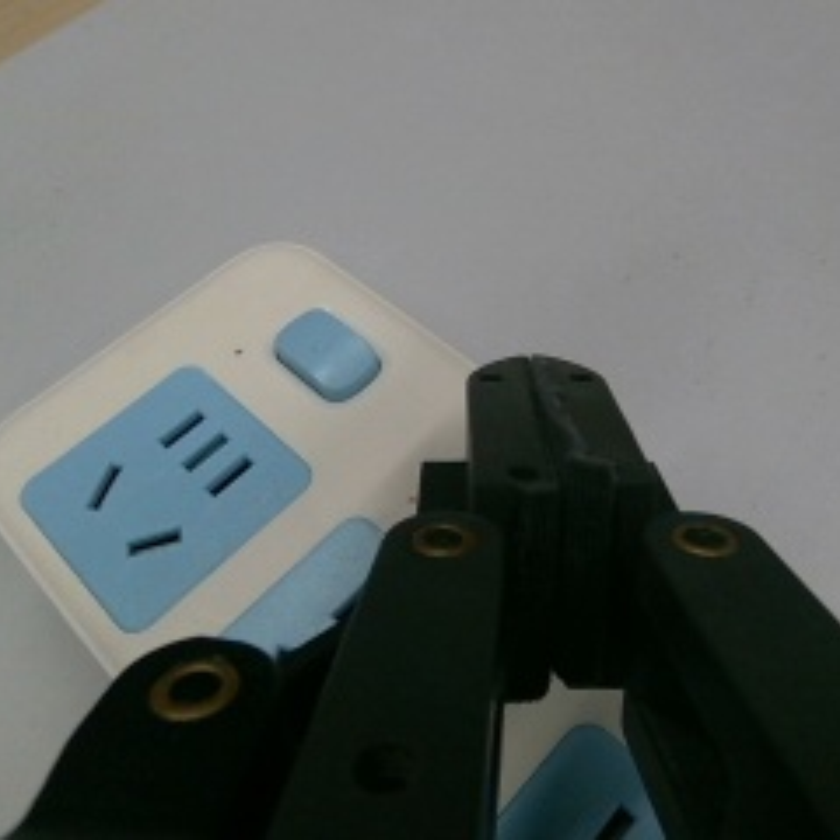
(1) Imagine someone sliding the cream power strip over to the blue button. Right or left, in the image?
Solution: Right.
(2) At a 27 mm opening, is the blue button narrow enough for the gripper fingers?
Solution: Yes.
